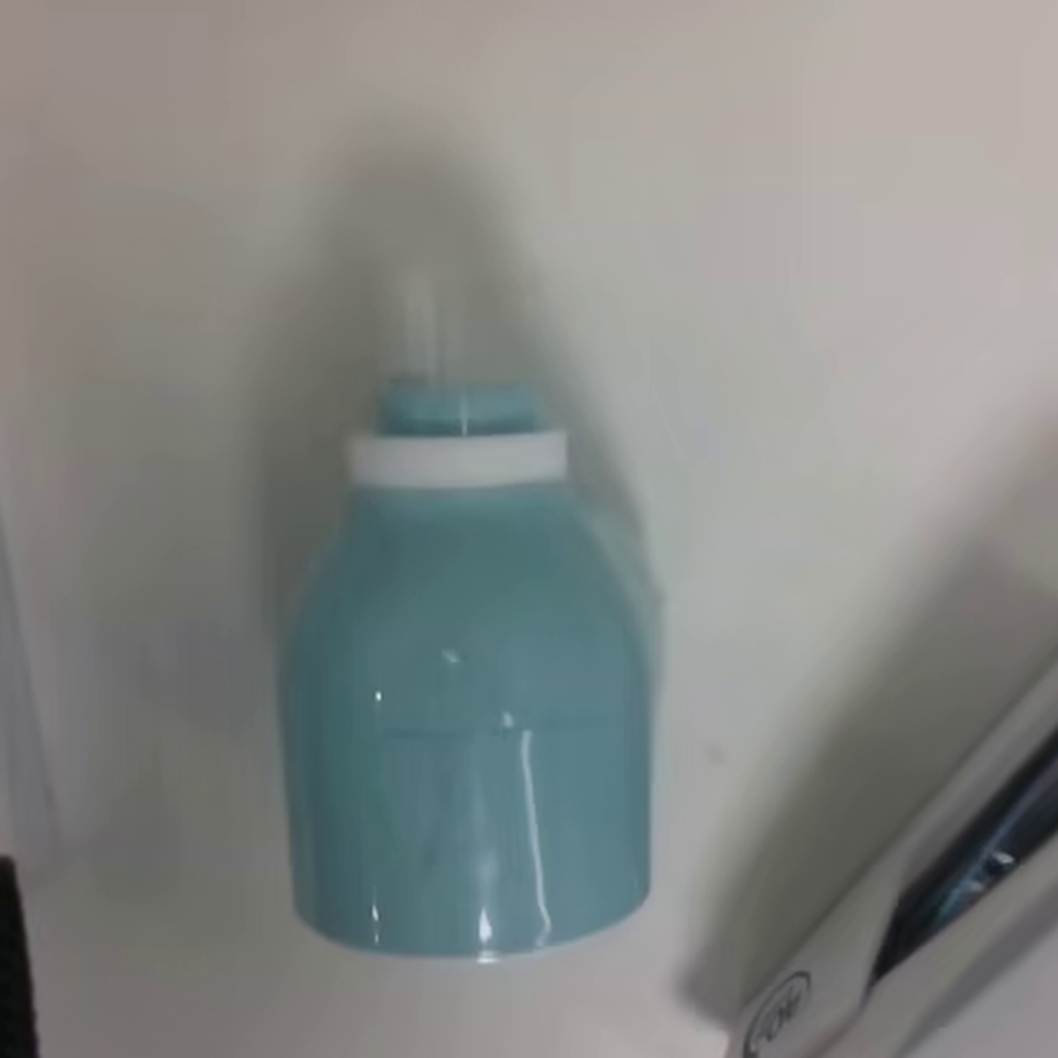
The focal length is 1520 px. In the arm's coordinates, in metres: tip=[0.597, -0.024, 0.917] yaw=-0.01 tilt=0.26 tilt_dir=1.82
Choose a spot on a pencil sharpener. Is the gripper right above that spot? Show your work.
Pencil sharpener: at (460, 737)
Going straight down, the gripper lands at: (608, 692)
Gap right in the picture ≈ -0.021 m
Gap up in the picture ≈ -0.004 m
Picture right, in the arm's axes = (cos(yaw), sin(yaw)) = (cos(-0.01), sin(-0.01)) = (1.000, -0.010)
Picture up, in the arm's axes = (-sin(yaw), cos(yaw)) = (0.010, 1.000)
Move = gap right × picture right + gap up × picture up = -0.021 × (1.000, -0.010) + (-0.004) × (0.010, 1.000) = (-0.021, -0.004) m
New position = tip + move = (0.597, -0.024) + (-0.021, -0.004) = (0.576, -0.028) m
Length of the move = √((-0.021)² + (-0.004)²) = 0.021 m
Lined up (within 0.02 m)? 0.021 ≥ 0.02, so no
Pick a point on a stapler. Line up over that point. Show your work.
Stapler: at (1041, 937)
Going straight down, the gripper lands at: (608, 692)
Gap right in the picture ≈ 0.067 m
Gap up in the picture ≈ -0.041 m
Picture right, in the arm's axes = (cos(yaw), sin(yaw)) = (cos(-0.01), sin(-0.01)) = (1.000, -0.010)
Picture up, in the arm's axes = (-sin(yaw), cos(yaw)) = (0.010, 1.000)
Move = gap right × picture right + gap up × picture up = 0.067 × (1.000, -0.010) + (-0.041) × (0.010, 1.000) = (0.067, -0.042) m
New position = tip + move = (0.597, -0.024) + (0.067, -0.042) = (0.664, -0.066) m
Length of the move = √(0.067² + (-0.042)²) = 0.079 m
Lined up before moving (within 0.02 m)? 0.079 ≥ 0.02, so no
